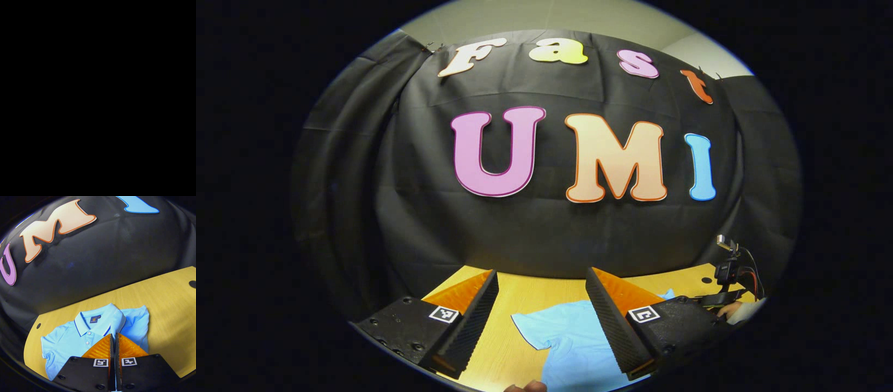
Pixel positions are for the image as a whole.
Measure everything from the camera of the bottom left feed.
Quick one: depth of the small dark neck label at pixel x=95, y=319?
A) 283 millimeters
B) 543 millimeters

A

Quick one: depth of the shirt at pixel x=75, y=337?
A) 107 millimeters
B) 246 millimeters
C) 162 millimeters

B

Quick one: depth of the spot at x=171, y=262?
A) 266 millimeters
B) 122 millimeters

A

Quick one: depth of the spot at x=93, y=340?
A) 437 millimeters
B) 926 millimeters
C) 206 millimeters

C

